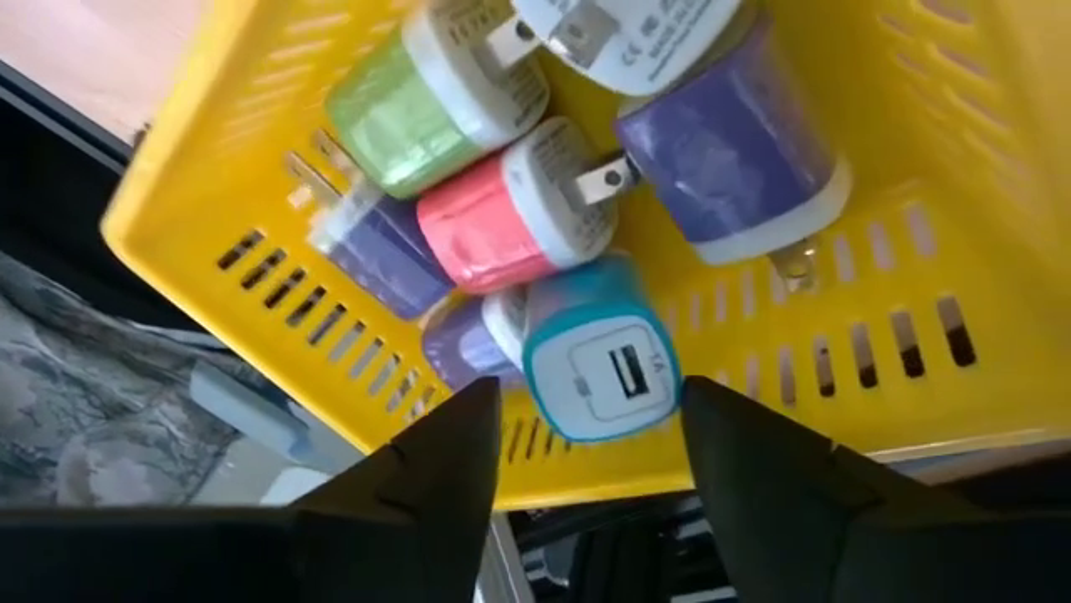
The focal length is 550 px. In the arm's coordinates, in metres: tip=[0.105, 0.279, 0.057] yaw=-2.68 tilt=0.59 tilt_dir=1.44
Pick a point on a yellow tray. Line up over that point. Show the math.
Yellow tray: pixel (931, 225)
Where the gripper would land: (590, 397)
Offset right in the picture ≈ 0.059 m
Offset up in the picture ≈ 0.019 m
Picture right, in the arm's axes = (cos(yaw), sin(yaw)) = (cos(-2.68), sin(-2.68)) = (-0.895, -0.445)
Picture up, in the arm's axes = (-sin(yaw), cos(yaw)) = (0.445, -0.895)
Move = offset right × picture right + offset up × picture up = 0.059 × (-0.895, -0.445) + 0.019 × (0.445, -0.895) = (-0.044, -0.043) m
New position = tip + move = (0.105, 0.279) + (-0.044, -0.043) = (0.061, 0.236) m
Length of the move = √((-0.044)² + (-0.043)²) = 0.062 m
Lined up before the move (within 0.02 m)? 0.062 ≥ 0.02, so no
